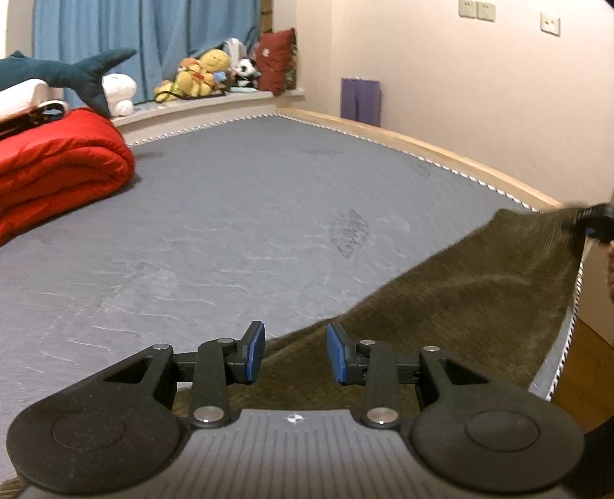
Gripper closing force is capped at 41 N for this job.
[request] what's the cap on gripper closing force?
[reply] The gripper closing force is capped at 41 N.
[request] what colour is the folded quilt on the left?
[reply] bright red
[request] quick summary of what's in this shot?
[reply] A gripper is over a bed with a brown cloth being spread across it, with bedding and plush toys towards the back.
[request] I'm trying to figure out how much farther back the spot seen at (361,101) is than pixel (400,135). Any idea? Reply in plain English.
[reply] 29.3 centimeters farther.
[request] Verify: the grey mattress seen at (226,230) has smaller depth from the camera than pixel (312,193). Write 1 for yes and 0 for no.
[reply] 1
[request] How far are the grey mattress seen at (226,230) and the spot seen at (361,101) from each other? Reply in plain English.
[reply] roughly 120.4 centimeters
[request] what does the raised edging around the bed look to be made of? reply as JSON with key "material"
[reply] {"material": "wood"}
